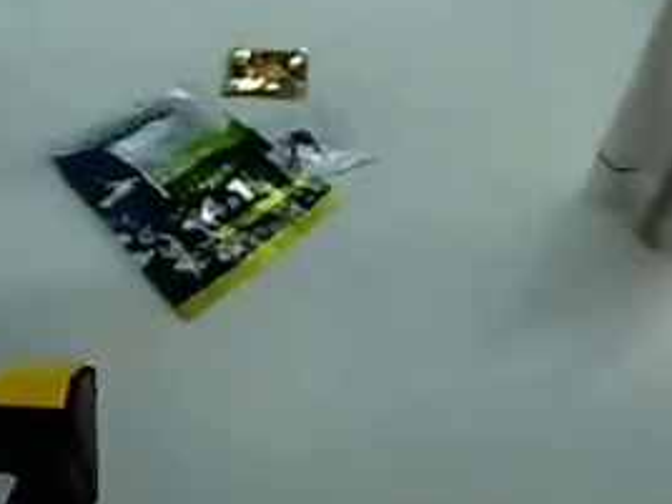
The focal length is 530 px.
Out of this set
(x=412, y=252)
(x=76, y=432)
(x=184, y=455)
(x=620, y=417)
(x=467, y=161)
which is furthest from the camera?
(x=467, y=161)

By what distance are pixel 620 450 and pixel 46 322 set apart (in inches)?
11.27

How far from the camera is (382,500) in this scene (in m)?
0.21

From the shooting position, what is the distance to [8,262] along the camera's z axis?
0.26 meters

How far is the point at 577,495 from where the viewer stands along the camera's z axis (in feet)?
0.69

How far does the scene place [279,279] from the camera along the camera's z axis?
0.28m

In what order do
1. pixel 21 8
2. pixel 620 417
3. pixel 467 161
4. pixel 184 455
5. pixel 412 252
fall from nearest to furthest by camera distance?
1. pixel 184 455
2. pixel 620 417
3. pixel 412 252
4. pixel 467 161
5. pixel 21 8

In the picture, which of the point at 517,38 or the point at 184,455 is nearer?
the point at 184,455

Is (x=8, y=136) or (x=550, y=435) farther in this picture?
(x=8, y=136)

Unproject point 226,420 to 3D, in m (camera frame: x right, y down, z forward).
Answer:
(-0.049, 0.076, 0.226)

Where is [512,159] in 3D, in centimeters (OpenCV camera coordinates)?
(12.4, -6.3, 35.5)

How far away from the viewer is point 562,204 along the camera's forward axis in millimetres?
329

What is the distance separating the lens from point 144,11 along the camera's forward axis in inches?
17.31

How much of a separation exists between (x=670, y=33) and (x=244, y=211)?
0.857 feet

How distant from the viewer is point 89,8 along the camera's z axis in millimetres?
435

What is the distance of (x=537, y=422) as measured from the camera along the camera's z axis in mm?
234

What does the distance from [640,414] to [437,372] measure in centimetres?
11.0

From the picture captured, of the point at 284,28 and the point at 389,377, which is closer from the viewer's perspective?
the point at 389,377

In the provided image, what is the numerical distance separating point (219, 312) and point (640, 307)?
0.772 feet

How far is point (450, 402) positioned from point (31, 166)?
0.929 feet

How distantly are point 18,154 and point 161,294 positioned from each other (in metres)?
0.15

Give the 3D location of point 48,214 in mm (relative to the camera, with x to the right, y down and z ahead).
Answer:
(-170, -13, 283)

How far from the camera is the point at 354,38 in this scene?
17.36 inches
